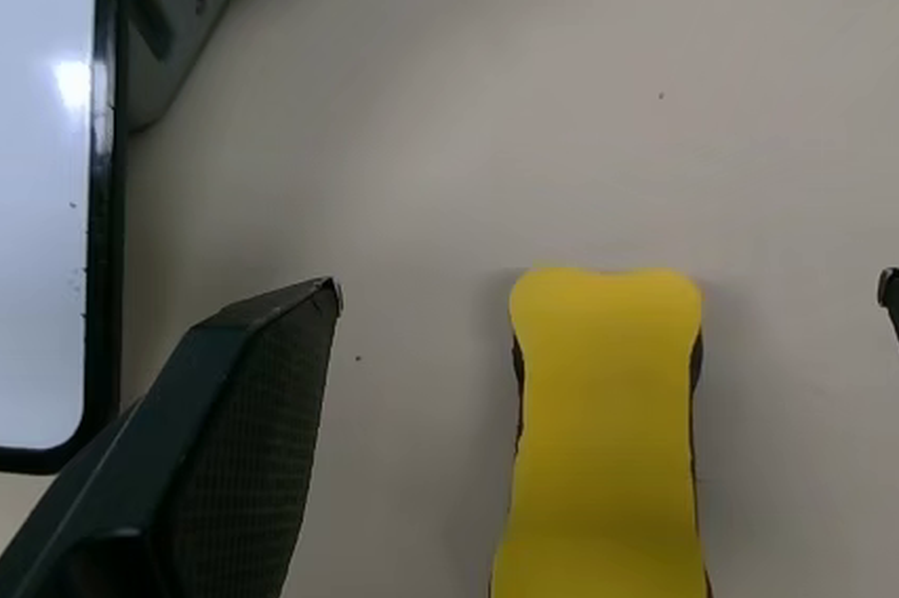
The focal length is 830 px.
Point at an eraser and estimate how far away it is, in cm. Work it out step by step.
Pixel: (607, 455)
Opposite edges: (515, 465), (693, 469)
Size in pixels = sqrt((693 - 515)^2 + (469 - 465)^2) = 178 px
Real size ≈ 3.3 cm
Distance from the camera = focal length * real size / size in pixels = 830 * 3.3 / 178 = 15.4 cm
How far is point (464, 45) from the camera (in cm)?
22.0
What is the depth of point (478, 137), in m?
0.21
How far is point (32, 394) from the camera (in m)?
0.16
